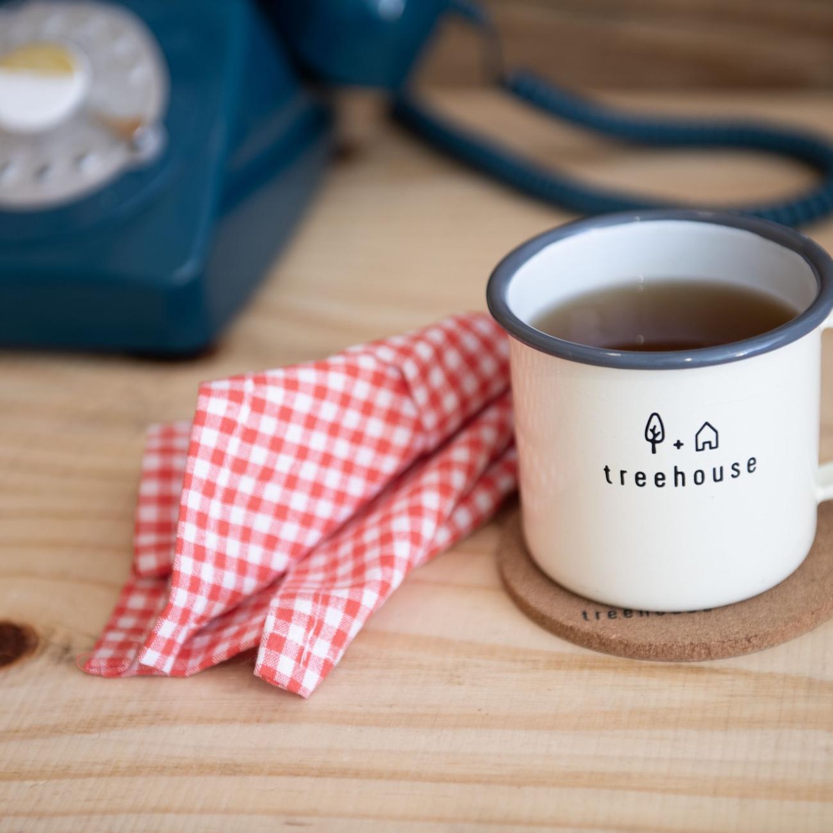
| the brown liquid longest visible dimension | 6.7 cm. |
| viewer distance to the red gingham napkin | 44.1 cm. |
